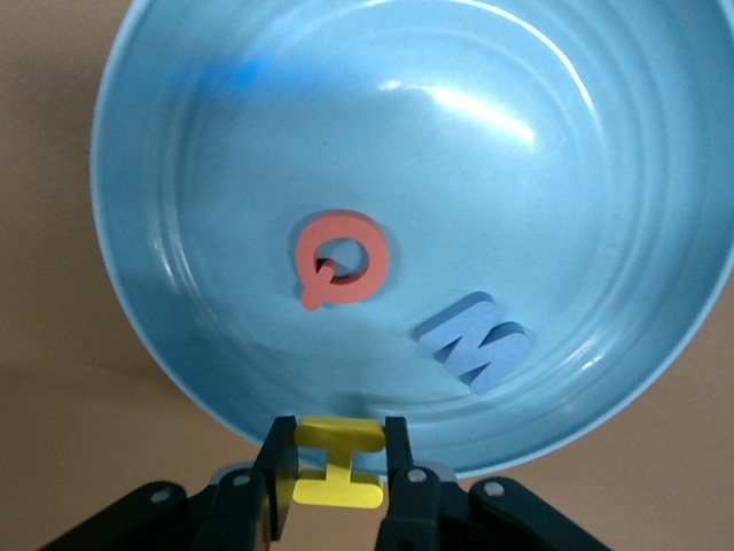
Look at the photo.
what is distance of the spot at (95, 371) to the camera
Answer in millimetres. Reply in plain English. From where the picture was taken, the spot at (95, 371) is about 181 mm away.
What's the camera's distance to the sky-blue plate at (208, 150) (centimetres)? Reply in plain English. From the viewpoint of this photo, the sky-blue plate at (208, 150) is 14.3 cm away.
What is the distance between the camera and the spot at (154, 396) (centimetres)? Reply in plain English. The distance between the lens and the spot at (154, 396) is 18.6 cm.
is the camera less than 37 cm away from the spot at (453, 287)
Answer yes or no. yes
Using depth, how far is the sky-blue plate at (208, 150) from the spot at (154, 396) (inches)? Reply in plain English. A string stretched from the sky-blue plate at (208, 150) to the spot at (154, 396) would measure 4.3 in.
